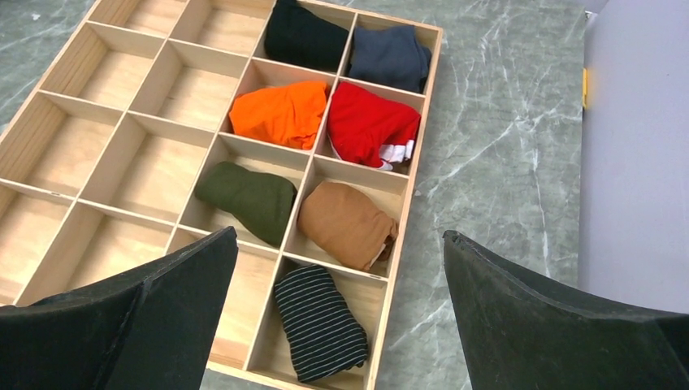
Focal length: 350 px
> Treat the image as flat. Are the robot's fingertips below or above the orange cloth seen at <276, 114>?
In the image, the robot's fingertips are below the orange cloth seen at <276, 114>.
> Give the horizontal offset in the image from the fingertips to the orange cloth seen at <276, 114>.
Something like 7.9 centimetres left.
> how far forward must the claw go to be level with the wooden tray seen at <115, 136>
Around 21.3 centimetres forward.
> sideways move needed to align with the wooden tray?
Something like 25.4 centimetres left.
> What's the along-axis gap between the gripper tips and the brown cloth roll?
12.1 centimetres from the fingertips.
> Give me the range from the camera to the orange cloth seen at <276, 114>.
Estimated at 39.9 centimetres.
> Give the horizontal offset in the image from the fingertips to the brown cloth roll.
Something like 0.5 centimetres right.
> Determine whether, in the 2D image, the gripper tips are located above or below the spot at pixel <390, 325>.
The gripper tips appear above the spot at pixel <390, 325> in the 2D image.
